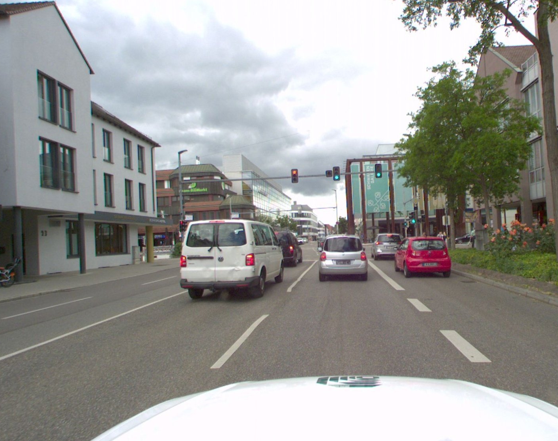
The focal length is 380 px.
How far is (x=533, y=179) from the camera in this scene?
75.4ft

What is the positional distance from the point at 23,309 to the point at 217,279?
5.67m

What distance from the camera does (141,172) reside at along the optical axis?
3523 cm

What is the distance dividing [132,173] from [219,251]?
26.2 metres

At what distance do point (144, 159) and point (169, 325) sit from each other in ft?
100

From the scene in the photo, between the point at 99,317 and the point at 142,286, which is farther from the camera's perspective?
the point at 142,286

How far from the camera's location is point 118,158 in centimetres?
3149

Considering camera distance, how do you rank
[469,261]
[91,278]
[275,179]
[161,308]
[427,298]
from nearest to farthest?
[427,298], [161,308], [469,261], [91,278], [275,179]

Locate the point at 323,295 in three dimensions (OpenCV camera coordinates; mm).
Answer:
(1172, 1873, 9592)

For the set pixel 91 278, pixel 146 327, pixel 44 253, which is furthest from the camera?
pixel 44 253

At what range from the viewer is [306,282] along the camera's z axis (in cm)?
1245

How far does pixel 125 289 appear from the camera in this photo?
1440 cm

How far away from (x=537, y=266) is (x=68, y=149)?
74.6 feet

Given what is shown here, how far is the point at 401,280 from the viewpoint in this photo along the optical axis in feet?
39.9

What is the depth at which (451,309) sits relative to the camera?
7115 mm

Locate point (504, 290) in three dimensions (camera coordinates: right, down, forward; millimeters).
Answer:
(6028, 1833, 9271)

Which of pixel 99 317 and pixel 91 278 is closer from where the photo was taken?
pixel 99 317

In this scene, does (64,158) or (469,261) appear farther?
(64,158)

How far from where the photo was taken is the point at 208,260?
939 centimetres

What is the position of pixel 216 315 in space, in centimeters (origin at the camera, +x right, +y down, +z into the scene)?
(-117, 188, 791)

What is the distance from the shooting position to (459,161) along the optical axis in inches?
557

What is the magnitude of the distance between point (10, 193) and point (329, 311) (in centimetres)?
1696

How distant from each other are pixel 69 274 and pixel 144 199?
1254 centimetres
